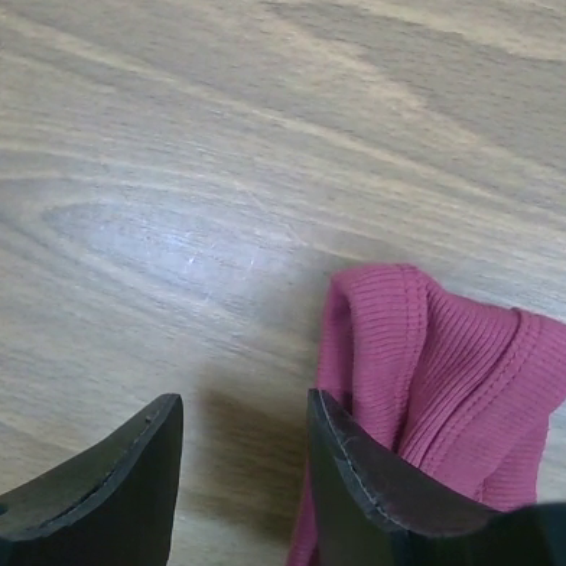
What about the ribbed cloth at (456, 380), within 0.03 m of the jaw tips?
no
